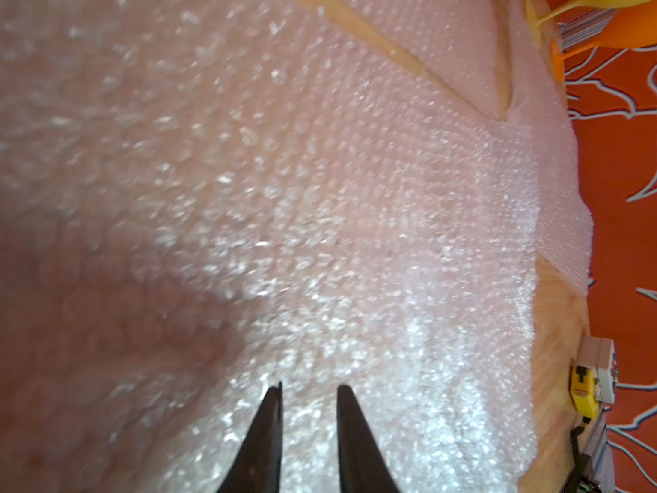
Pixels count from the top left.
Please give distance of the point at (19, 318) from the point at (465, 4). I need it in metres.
0.378
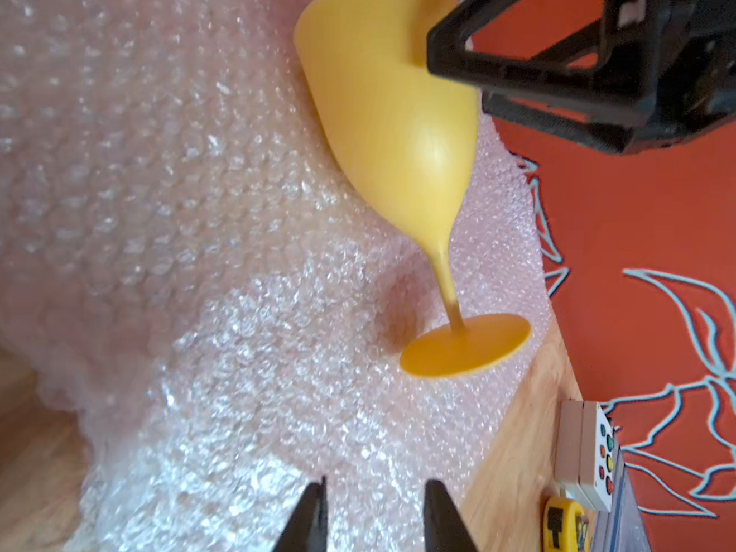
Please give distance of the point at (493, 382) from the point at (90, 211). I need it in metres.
0.279
